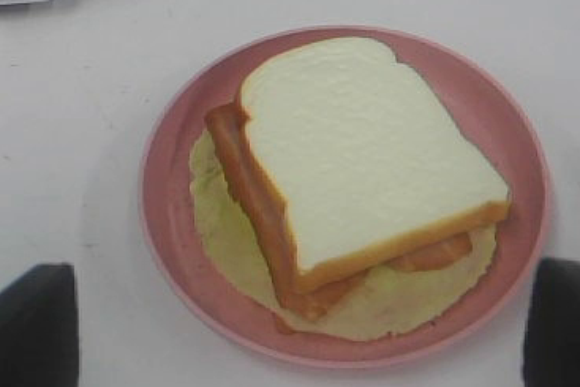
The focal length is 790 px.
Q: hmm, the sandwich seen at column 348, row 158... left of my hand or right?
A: Right, that's it.
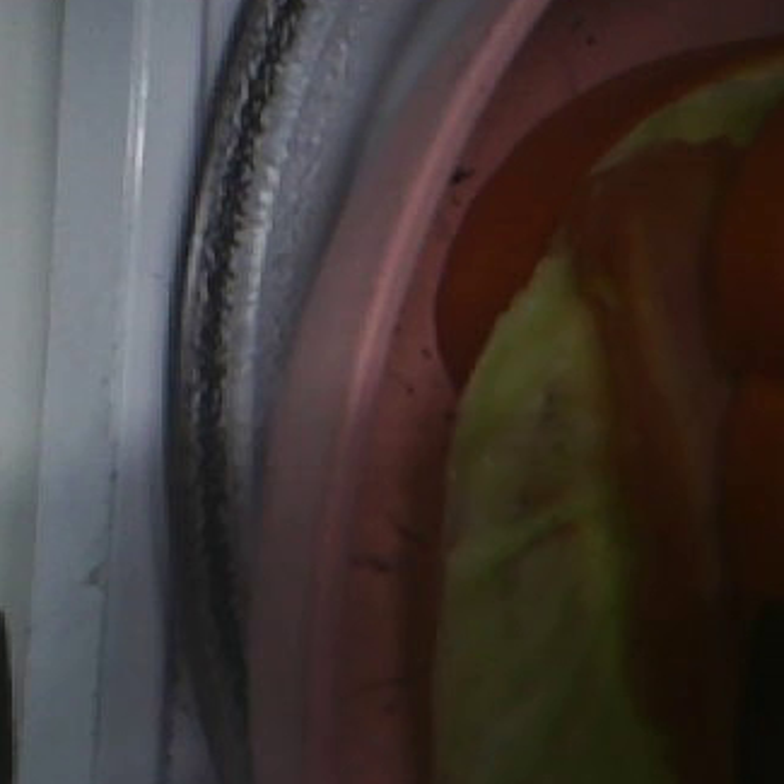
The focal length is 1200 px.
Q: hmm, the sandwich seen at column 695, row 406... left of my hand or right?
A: Right, that's it.
